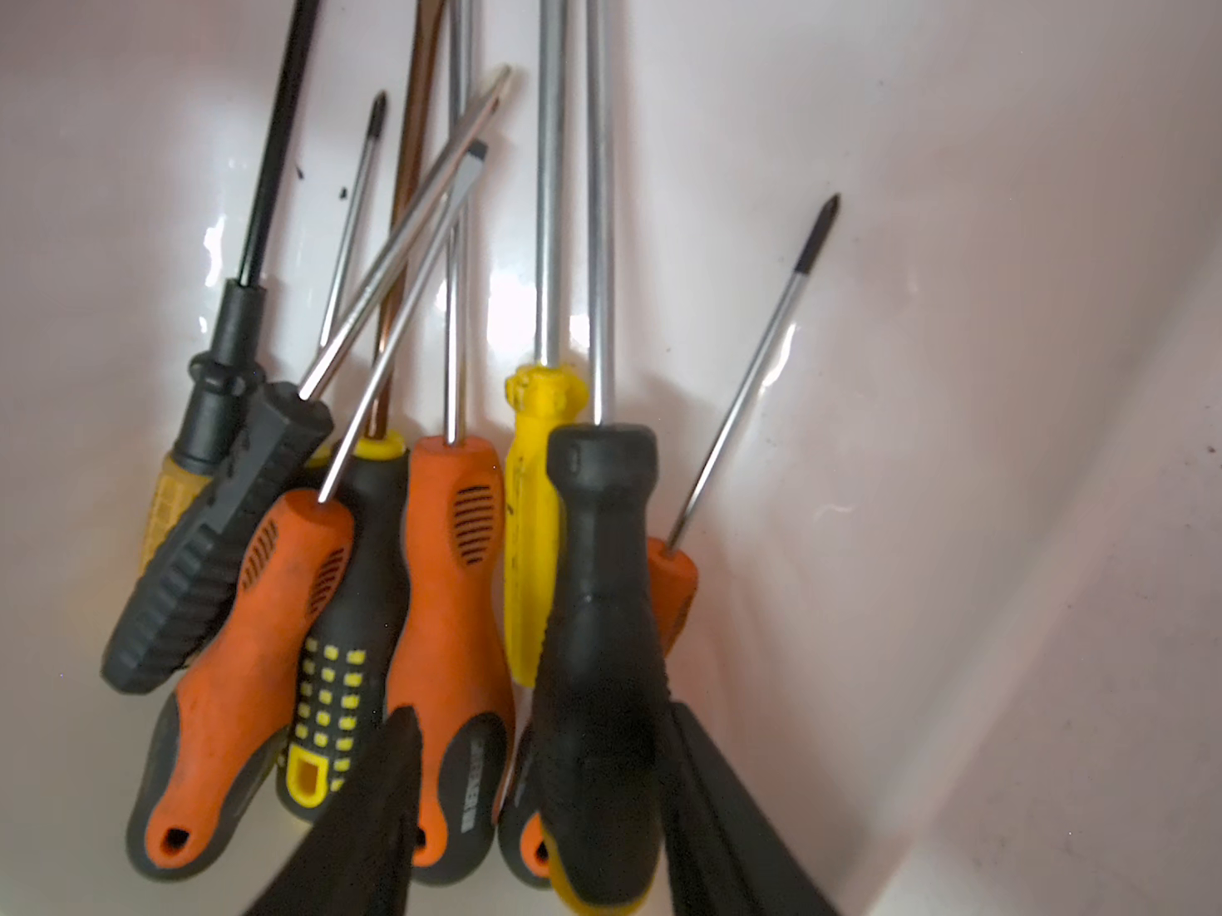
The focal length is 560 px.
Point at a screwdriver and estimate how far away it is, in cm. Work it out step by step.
Pixel: (175, 609)
Edges: (122, 691), (501, 97)
Size in pixels = √((501 - 122)² + (691 - 97)²) = 705 px
Actual size ≈ 14.3 cm
Distance = focal length · actual size / size in pixels = 560 · 14.3 / 705 = 11.4 cm
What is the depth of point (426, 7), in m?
0.11
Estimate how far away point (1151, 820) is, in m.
0.14
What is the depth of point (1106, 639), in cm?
14.7
